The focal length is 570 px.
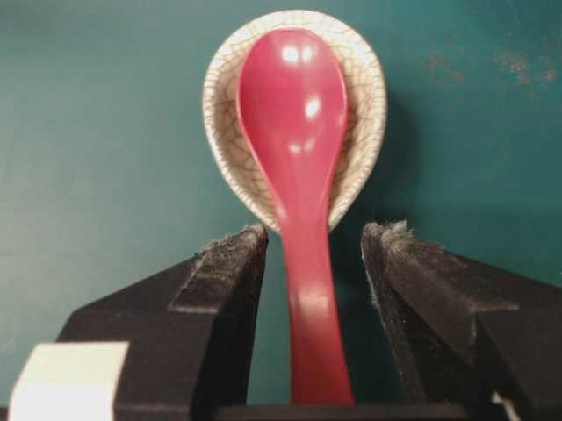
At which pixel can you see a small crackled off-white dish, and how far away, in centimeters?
(224, 132), 19.5 centimeters

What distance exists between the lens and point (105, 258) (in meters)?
0.203

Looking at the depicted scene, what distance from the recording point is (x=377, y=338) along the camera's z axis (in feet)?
0.605

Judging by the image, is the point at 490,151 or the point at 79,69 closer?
the point at 490,151

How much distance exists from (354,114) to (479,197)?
0.053m

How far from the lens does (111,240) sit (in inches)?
8.10

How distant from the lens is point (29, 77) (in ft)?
0.791

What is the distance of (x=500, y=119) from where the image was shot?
215 mm

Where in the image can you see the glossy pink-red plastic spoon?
(298, 149)

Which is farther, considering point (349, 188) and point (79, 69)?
point (79, 69)

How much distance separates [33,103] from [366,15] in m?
0.144

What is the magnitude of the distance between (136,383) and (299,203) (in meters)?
0.115

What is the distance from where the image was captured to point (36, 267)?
20.3cm

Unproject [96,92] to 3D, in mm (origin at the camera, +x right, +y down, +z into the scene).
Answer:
(-75, -52, 235)

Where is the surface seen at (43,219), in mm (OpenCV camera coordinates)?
(-87, 0, 211)

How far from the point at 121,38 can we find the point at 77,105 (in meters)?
0.038

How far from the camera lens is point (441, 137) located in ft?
0.702

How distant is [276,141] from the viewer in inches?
7.70

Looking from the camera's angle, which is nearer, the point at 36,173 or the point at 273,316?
the point at 273,316
